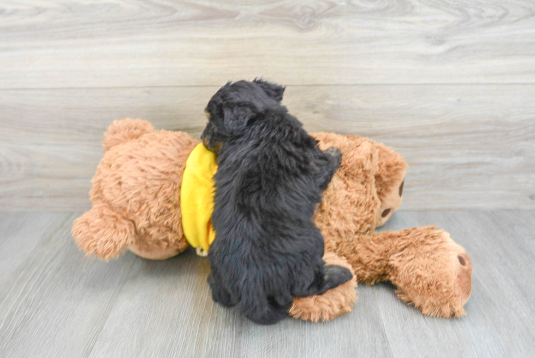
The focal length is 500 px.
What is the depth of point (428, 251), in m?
0.579
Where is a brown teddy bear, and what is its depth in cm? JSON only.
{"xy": [340, 219], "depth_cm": 60.5}
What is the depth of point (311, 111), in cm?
69.5
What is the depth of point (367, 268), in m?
0.604
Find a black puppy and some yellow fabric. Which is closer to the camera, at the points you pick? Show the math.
Black puppy: pixel (266, 203), depth ≈ 51.8 cm
Yellow fabric: pixel (198, 197), depth ≈ 57.3 cm
Depths: 51.8 < 57.3
Closer: black puppy
